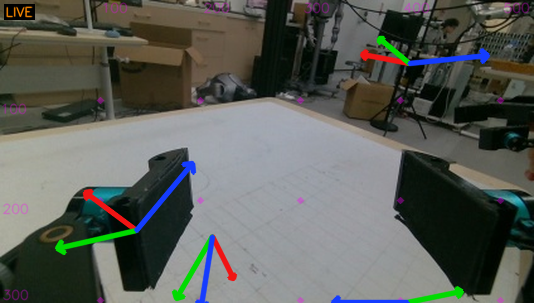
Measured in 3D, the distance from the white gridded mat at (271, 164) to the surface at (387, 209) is 0.5 feet.
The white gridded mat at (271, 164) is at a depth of 1.2 feet.
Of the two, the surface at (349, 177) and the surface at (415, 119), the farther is the surface at (415, 119).
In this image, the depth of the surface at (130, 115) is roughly 7.0 feet.
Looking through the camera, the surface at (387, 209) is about 1.0 feet away.
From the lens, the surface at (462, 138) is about 9.2 feet away.
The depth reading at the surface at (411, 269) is 0.8 feet.
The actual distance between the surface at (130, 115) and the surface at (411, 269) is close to 7.5 feet.
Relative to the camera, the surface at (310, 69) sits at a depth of 12.0 feet.
